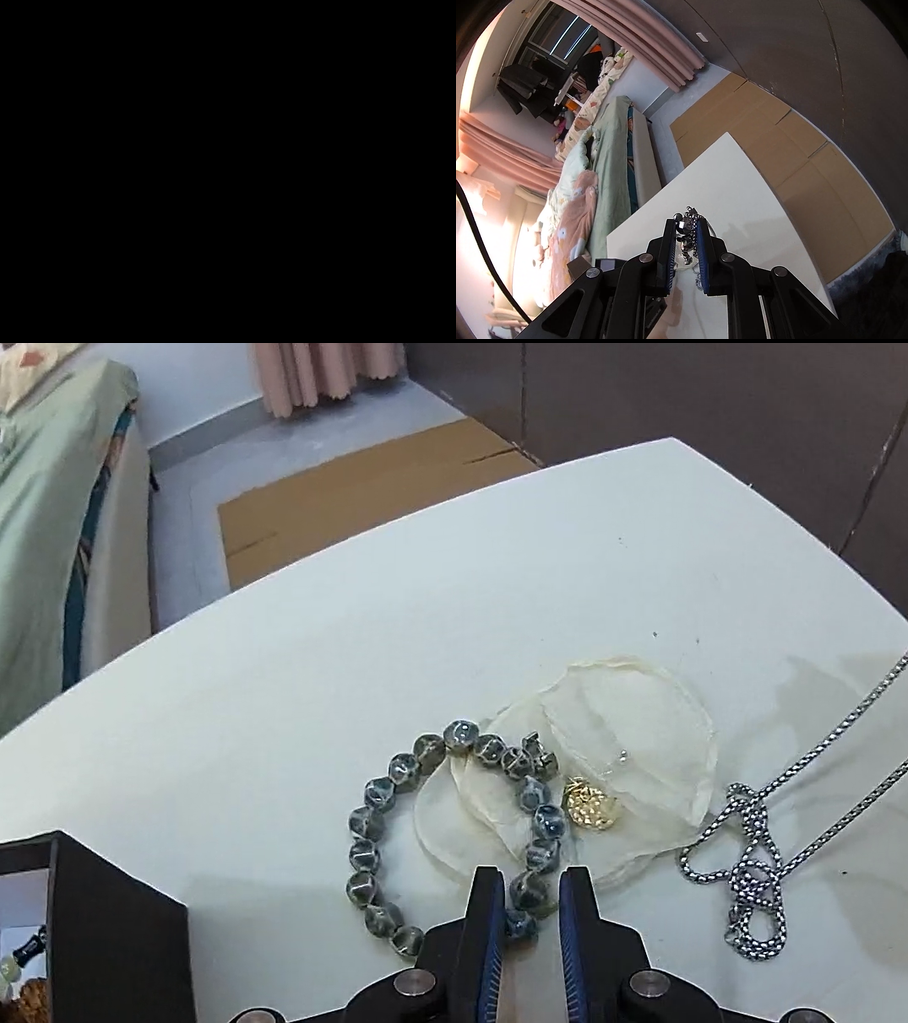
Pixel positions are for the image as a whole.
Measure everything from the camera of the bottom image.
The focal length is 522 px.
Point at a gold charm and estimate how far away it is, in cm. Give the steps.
Pixel: (590, 808)
Opposite edges: (563, 792), (614, 823)
Size in the image = √((614 − 563)² + (823 − 792)²) = 60 px
Actual size ≈ 1.7 cm
Depth = focal length × actual size / size in the image = 522 × 1.7 / 60 = 14.8 cm
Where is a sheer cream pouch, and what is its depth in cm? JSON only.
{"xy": [626, 744], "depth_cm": 15.7}
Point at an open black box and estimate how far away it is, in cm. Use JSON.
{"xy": [102, 922], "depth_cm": 8.6}
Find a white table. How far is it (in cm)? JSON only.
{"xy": [229, 711], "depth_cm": 16.4}
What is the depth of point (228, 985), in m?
0.119
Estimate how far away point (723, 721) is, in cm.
16.5
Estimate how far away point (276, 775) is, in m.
0.153
